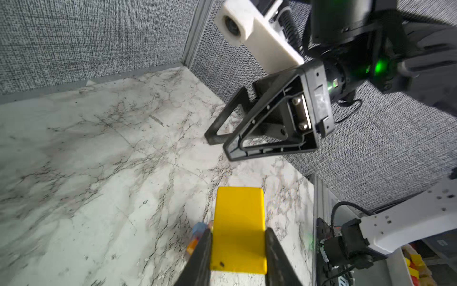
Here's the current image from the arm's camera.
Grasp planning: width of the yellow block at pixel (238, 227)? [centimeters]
roughly 2.9 centimeters

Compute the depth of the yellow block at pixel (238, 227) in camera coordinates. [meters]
roughly 0.090 meters

